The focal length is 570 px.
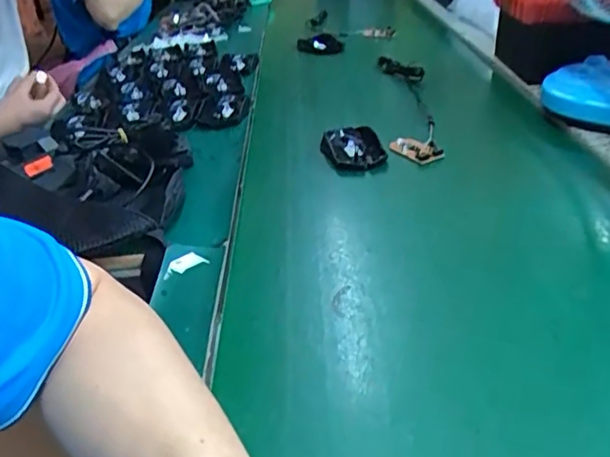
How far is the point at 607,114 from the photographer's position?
0.680 m

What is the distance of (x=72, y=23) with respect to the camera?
1579 mm

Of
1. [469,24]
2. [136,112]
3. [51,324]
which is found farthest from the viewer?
[469,24]

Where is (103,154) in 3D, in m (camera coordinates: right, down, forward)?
(-0.219, -0.081, 0.634)

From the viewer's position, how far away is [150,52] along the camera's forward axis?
119.8 cm

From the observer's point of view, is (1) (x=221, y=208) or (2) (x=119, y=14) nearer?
(1) (x=221, y=208)

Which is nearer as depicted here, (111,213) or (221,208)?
(111,213)

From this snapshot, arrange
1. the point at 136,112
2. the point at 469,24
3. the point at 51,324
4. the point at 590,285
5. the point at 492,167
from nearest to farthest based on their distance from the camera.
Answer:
1. the point at 51,324
2. the point at 590,285
3. the point at 492,167
4. the point at 136,112
5. the point at 469,24

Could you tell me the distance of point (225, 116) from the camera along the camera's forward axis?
0.813 meters

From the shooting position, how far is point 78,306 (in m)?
0.322

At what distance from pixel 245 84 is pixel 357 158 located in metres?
0.343

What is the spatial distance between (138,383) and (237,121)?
0.538 meters

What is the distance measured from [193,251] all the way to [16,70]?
823 mm

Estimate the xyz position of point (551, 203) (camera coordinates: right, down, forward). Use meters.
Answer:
(0.270, -0.028, 0.606)

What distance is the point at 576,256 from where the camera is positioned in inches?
21.86

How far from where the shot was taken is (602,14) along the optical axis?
0.803 metres

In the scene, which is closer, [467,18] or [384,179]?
[384,179]

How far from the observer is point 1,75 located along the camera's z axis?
42.39 inches

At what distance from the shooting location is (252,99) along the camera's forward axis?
88.0 centimetres

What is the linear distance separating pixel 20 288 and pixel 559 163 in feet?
1.905

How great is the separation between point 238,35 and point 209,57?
195 mm

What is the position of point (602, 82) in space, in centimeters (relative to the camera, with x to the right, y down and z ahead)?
(38.9, -19.1, 71.8)

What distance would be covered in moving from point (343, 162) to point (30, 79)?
26.33 inches
